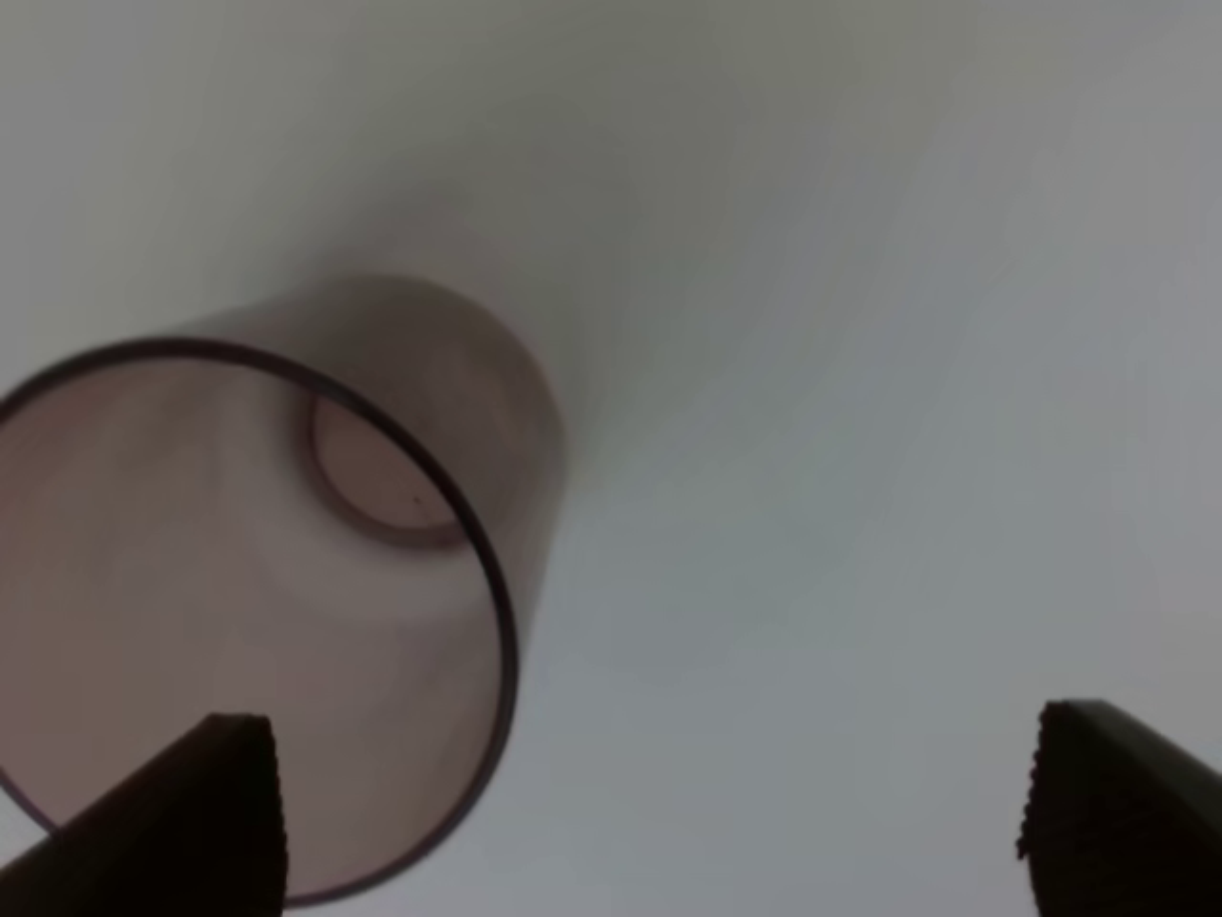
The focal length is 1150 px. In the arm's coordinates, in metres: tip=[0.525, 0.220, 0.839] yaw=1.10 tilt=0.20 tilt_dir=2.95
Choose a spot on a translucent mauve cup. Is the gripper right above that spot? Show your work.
Translucent mauve cup: at (277, 507)
Going straight down, the gripper lands at: (664, 507)
Offset right in the picture ≈ -0.076 m
Offset up in the picture ≈ 0.001 m
Picture right, in the arm's axes = (cos(yaw), sin(yaw)) = (cos(1.10), sin(1.10)) = (0.454, 0.891)
Picture up, in the arm's axes = (-sin(yaw), cos(yaw)) = (-0.891, 0.454)
Move = offset right × picture right + offset up × picture up = -0.076 × (0.454, 0.891) + 0.001 × (-0.891, 0.454) = (-0.035, -0.067) m
Target = tip + move = (0.525, 0.220) + (-0.035, -0.067) = (0.490, 0.153) m
Distance to move = √((-0.035)² + (-0.067)²) = 0.076 m
Lined up (within 0.02 m)? 0.076 ≥ 0.02, so no
